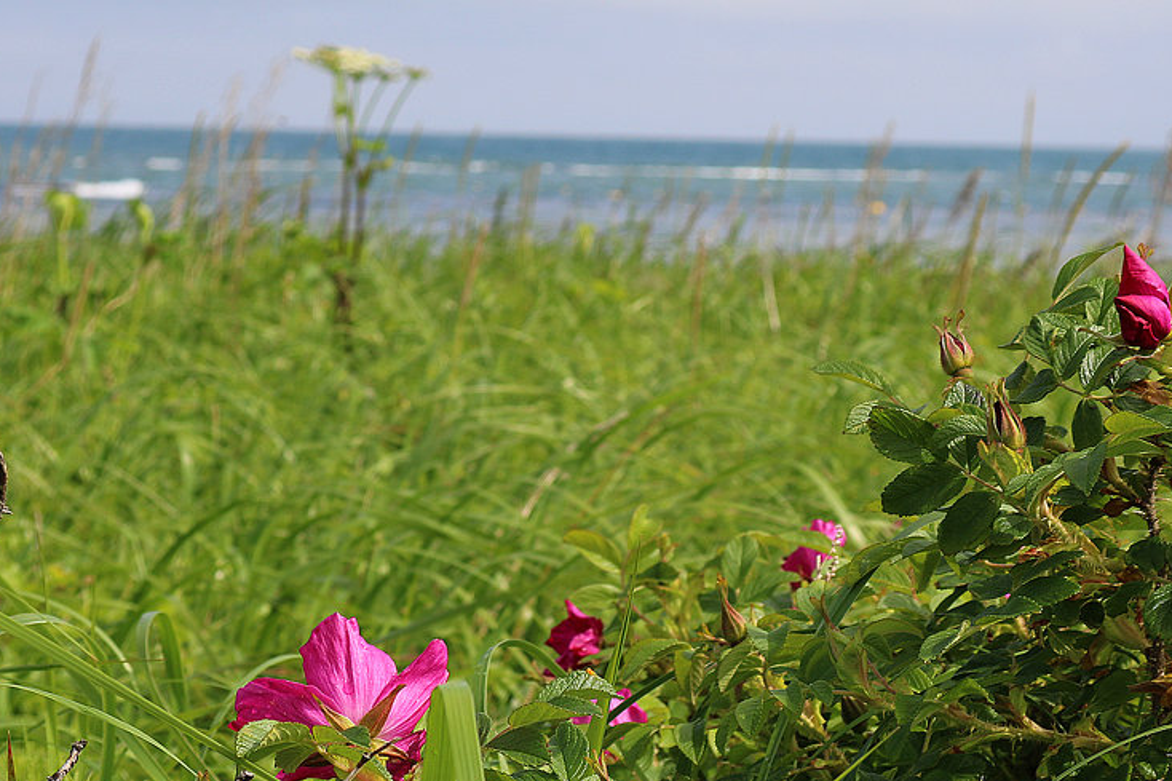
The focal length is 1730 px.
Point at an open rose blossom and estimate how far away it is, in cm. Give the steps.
Position in the image: (350, 695)
Edges: (238, 695), (430, 695)
Size in pixels = 430 - 238 = 192 px
True size ≈ 7.4 cm
Distance from the camera = focal length * true size / size in pixels = 1730 * 7.4 / 192 = 66.7 cm
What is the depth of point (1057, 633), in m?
0.718
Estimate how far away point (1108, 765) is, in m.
0.719
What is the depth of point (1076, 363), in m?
0.691
